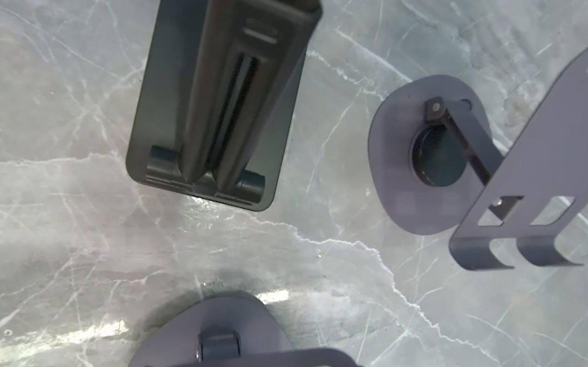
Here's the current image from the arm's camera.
Estimate the camera's range to the point at <466, 292>.
21.1 cm
Estimate, in the real 3D scene, the distance from the point at <189, 144> to the point at <128, 100>.
5.6 cm
does the point at <253, 276> sit closer to the lens than the point at <189, 144> does
Answer yes or no.
No
